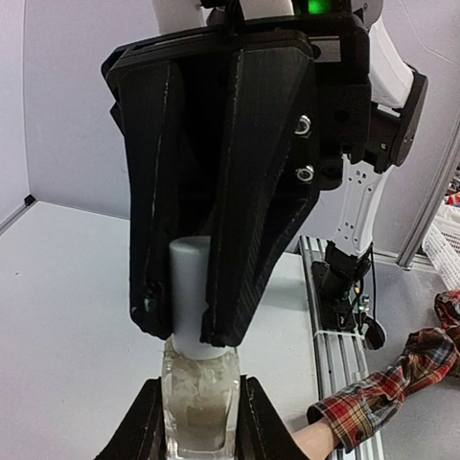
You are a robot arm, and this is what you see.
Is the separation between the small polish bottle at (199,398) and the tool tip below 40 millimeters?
yes
